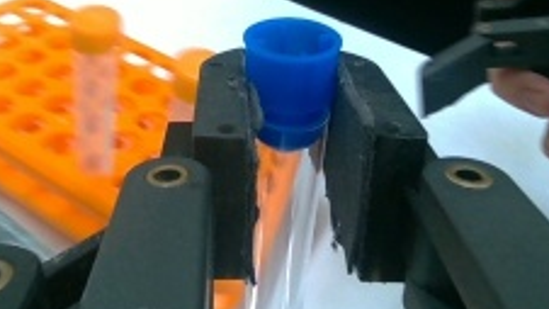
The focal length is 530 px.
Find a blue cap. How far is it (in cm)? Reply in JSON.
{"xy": [297, 113], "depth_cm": 10.0}
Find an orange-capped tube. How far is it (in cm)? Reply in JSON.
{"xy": [95, 25], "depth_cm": 19.8}
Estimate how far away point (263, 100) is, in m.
0.101
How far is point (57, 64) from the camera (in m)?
0.314
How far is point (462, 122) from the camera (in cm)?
42.7
